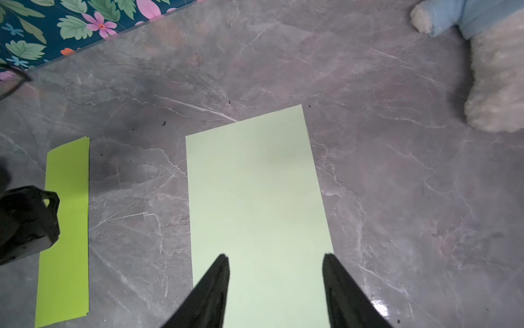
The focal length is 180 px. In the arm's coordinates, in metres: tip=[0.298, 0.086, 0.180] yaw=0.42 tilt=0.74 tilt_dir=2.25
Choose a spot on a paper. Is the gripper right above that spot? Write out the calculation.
Paper: at (257, 214)
Where the gripper would land: (298, 230)
Error right in the image: about -0.060 m
Error up in the image: about 0.018 m
Image right, in the arm's axes = (cos(yaw), sin(yaw)) = (cos(0.42), sin(0.42)) = (0.913, 0.408)
Image up, in the arm's axes = (-sin(yaw), cos(yaw)) = (-0.408, 0.913)
Move = error right * image right + error up * image up = -0.060 * (0.913, 0.408) + 0.018 * (-0.408, 0.913) = (-0.062, -0.008) m
Goal = tip + move = (0.298, 0.086) + (-0.062, -0.008) = (0.236, 0.078) m
Distance to move = sqrt((-0.062)^2 + (-0.008)^2) = 0.063 m
Lined up (within 0.02 m)? 0.063 >= 0.02, so no
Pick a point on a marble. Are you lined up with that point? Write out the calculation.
Marble: at (421, 179)
Where the gripper would land: (298, 230)
Error right in the image: about 0.161 m
Error up in the image: about 0.063 m
Image right, in the arm's axes = (cos(yaw), sin(yaw)) = (cos(0.42), sin(0.42)) = (0.913, 0.408)
Image up, in the arm's axes = (-sin(yaw), cos(yaw)) = (-0.408, 0.913)
Move = error right * image right + error up * image up = 0.161 * (0.913, 0.408) + 0.063 * (-0.408, 0.913) = (0.121, 0.123) m
Goal = tip + move = (0.298, 0.086) + (0.121, 0.123) = (0.419, 0.209) m
Distance to move = sqrt(0.121^2 + 0.123^2) = 0.173 m
Lined up (within 0.02 m)? 0.173 >= 0.02, so no
